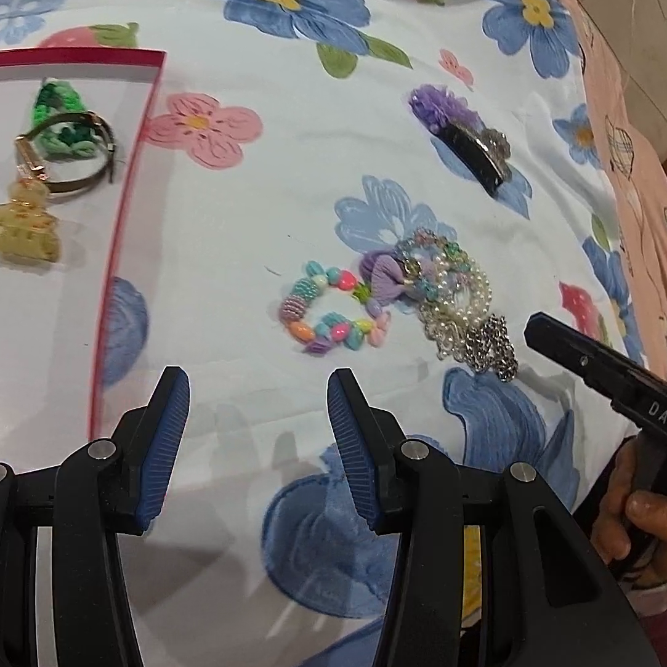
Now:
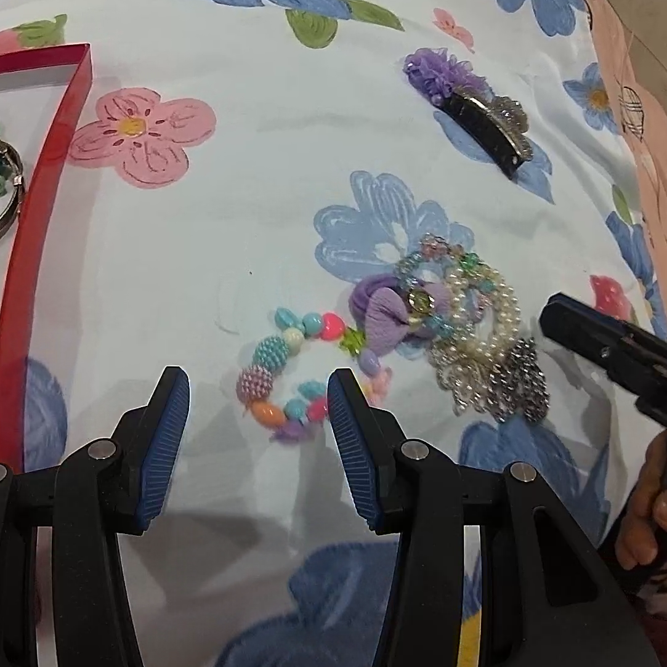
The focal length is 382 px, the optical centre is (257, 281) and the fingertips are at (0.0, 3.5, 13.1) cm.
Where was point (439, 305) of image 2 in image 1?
[427, 273]
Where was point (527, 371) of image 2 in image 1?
[498, 340]
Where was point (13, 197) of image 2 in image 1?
[106, 160]
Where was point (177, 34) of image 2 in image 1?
[229, 54]
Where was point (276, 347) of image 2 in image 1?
[308, 286]
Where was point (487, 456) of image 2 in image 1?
[465, 393]
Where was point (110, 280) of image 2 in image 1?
[185, 230]
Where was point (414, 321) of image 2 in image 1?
[408, 282]
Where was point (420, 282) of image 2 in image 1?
[413, 258]
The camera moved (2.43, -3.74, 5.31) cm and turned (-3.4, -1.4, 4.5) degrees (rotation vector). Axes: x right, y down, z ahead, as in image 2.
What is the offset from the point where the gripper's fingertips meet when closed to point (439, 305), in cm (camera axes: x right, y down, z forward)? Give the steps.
Match in image 1: (427, 273)
Lens distortion: noticeable, but triangulation still works here
Corrected for the turn = (427, 273) rotated by (3.4, 1.4, -4.5) degrees = (437, 236)
Disparity in y = 236 - 305 = -69 px
Pixels from centre = 236 - 281 = -45 px
Depth = (focal length · move down - pixels from centre · move ahead) / disparity = (382 · (-3.74) - (-45) · 5.31) / (-69) = (-1428.68 - (-238.95)) / (-69) = -1189.73 / (-69) = 17.2 cm
Right of the camera ≈ 8.9 cm
Down from the camera ≈ 1.2 cm
Offset = (right, down, depth) - fingertips = (8.9, 1.2, 17.2) - (0.0, 3.5, 13.1) = (8.9, -2.3, 4.1) cm
Would closing now pinch that exact spot? no
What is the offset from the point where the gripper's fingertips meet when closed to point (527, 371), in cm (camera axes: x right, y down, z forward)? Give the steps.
Match in image 1: (498, 340)
Lens distortion: too large to triangulate
Depth by eye ≈ 17.5 cm
Right of the camera ≈ 15.6 cm
Down from the camera ≈ 5.2 cm
Offset = (right, down, depth) - fingertips = (15.6, 5.2, 17.5) - (0.0, 3.5, 13.1) = (15.6, 1.7, 4.4) cm
Would closing now pinch that exact spot? no
